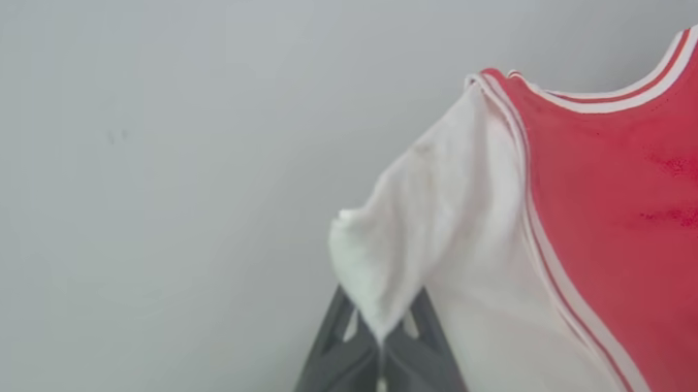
- range the pale wall at (6, 139) to pixel (450, 25): 40 centimetres.
- pixel (450, 25) vs the pale wall at (6, 139) depth delta: 12 centimetres.
- range pixel (521, 33) to pixel (335, 154): 26 centimetres.
- estimated 3D distance, pixel (147, 376) to pixel (375, 103): 37 centimetres.
- pixel (147, 376) depth from viewpoint: 54 centimetres.
- distance from camera to pixel (14, 133): 41 centimetres.
- pixel (375, 103) depth estimate: 52 centimetres.
- pixel (335, 154) camera distance: 53 centimetres.
